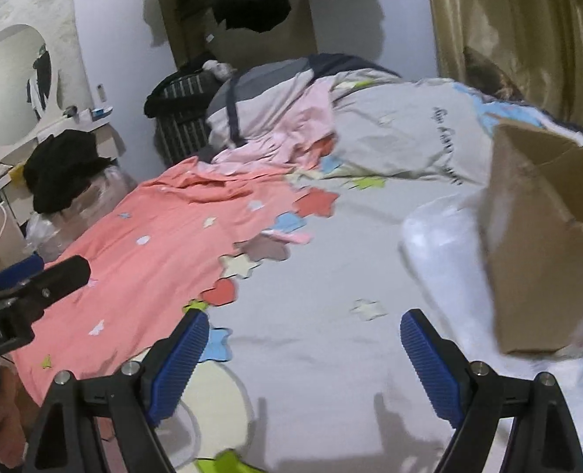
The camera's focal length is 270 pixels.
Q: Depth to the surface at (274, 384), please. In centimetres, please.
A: 21.0 cm
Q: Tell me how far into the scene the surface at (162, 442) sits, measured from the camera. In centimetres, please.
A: 16.7 cm
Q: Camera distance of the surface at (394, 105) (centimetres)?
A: 50.5 cm
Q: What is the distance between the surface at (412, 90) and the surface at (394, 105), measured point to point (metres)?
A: 0.080 m
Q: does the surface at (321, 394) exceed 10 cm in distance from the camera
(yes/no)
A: yes
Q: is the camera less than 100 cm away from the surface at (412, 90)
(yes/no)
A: yes
